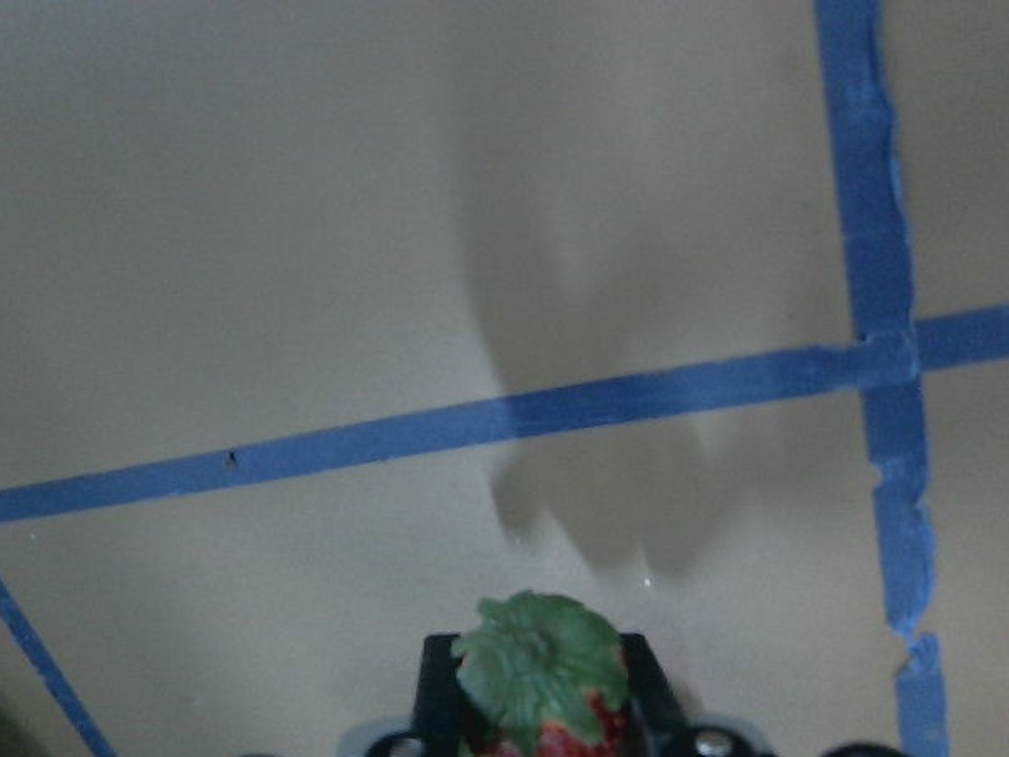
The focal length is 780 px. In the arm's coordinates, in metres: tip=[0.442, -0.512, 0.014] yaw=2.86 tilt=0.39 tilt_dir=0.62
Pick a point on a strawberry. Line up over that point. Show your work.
Strawberry: at (543, 672)
Where the gripper would land: (552, 621)
Error right in the image ≈ 0.005 m
Error up in the image ≈ 0.024 m (as if seen from straight overhead; perspective puts the point's pixel below the landing spot)
Image right, in the arm's axes = (cos(yaw), sin(yaw)) = (cos(2.86), sin(2.86)) = (-0.961, 0.278)
Image up, in the arm's axes = (-sin(yaw), cos(yaw)) = (-0.278, -0.961)
Move = error right × image right + error up × image up = 0.005 × (-0.961, 0.278) + 0.024 × (-0.278, -0.961) = (-0.011, -0.022) m
Goal = tip + move = (0.442, -0.512) + (-0.011, -0.022) = (0.431, -0.534) m
Distance to move = √((-0.011)² + (-0.022)²) = 0.025 m
Lined up already (within 0.02 m)? 0.025 ≥ 0.02, so no
